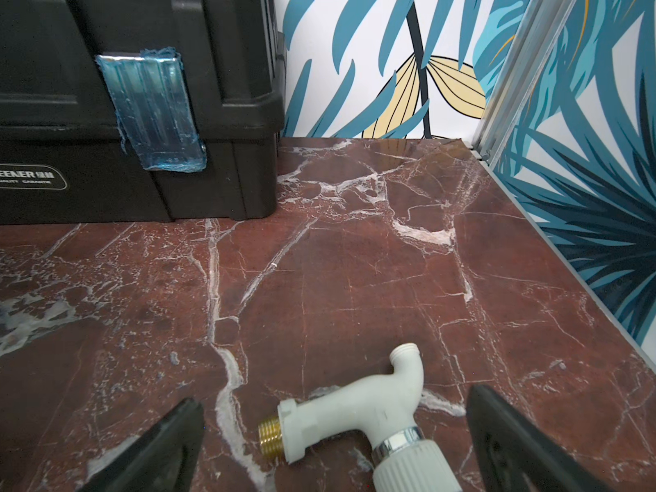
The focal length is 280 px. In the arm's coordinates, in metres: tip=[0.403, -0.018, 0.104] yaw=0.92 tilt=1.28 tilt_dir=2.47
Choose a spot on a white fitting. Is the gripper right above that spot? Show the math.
White fitting: at (375, 405)
Going straight down, the gripper lands at: (325, 461)
Offset right in the image: about 0.026 m
Offset up in the image: about 0.020 m
Image right, in the arm's axes = (cos(yaw), sin(yaw)) = (cos(0.92), sin(0.92)) = (0.606, 0.796)
Image up, in the arm's axes = (-sin(yaw), cos(yaw)) = (-0.796, 0.606)
Move = offset right * image right + offset up * image up = 0.026 * (0.606, 0.796) + 0.020 * (-0.796, 0.606) = (0.000, 0.033) m
New position = tip + move = (0.403, -0.018) + (0.000, 0.033) = (0.403, 0.015) m
Length of the move = sqrt(0.000^2 + 0.033^2) = 0.033 m
Lined up (within 0.02 m)? 0.033 >= 0.02, so no
